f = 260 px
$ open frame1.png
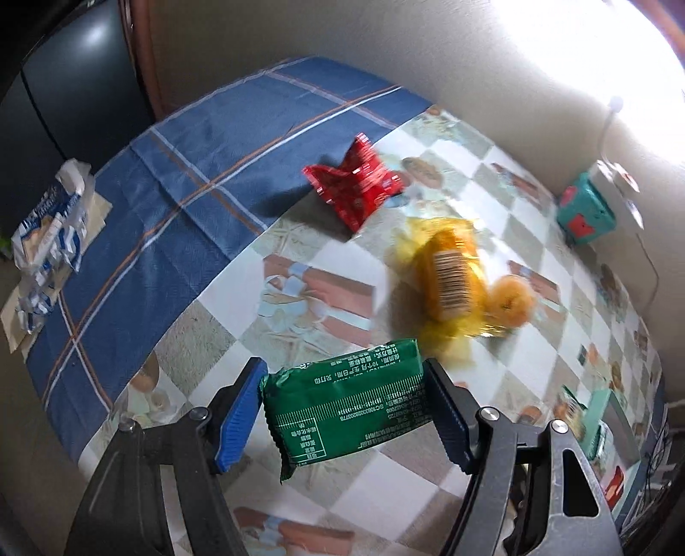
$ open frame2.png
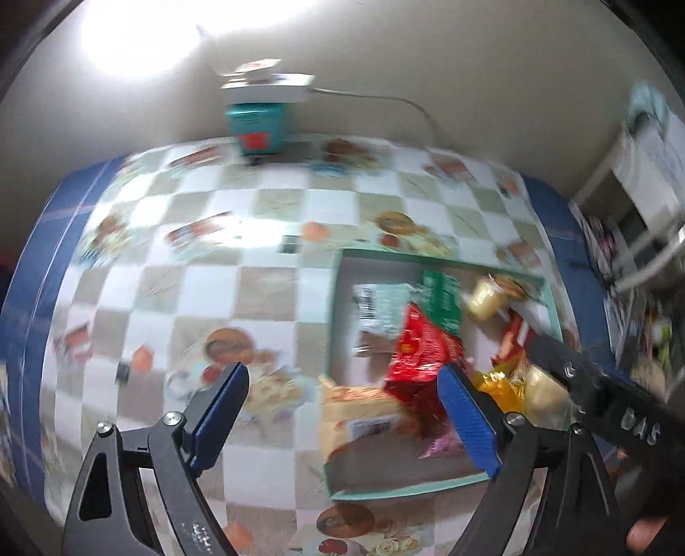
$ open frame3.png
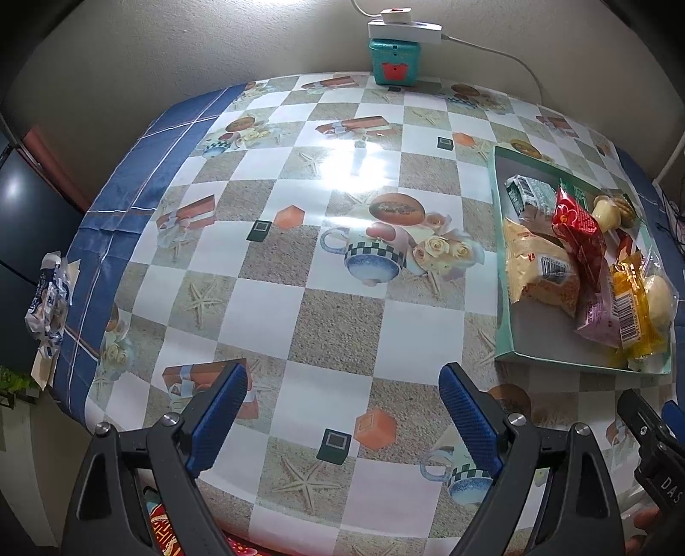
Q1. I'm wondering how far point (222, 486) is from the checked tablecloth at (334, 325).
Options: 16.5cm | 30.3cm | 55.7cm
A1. 16.5cm

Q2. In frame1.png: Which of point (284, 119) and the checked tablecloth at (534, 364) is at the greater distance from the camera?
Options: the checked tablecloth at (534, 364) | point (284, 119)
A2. point (284, 119)

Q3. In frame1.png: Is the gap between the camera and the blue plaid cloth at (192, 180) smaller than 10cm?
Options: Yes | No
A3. No

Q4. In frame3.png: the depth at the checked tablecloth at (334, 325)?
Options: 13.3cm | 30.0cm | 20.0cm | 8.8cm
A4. 20.0cm

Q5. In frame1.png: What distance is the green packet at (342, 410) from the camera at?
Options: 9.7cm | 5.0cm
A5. 9.7cm

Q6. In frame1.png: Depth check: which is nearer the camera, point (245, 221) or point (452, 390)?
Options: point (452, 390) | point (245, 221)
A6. point (452, 390)

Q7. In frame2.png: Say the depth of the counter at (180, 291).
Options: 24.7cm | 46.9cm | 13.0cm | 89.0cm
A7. 24.7cm

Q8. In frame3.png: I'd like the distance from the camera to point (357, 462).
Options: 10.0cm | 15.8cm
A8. 15.8cm

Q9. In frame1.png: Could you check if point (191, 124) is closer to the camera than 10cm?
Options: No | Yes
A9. No

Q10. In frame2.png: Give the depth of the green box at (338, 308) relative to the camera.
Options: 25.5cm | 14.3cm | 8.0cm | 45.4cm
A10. 25.5cm

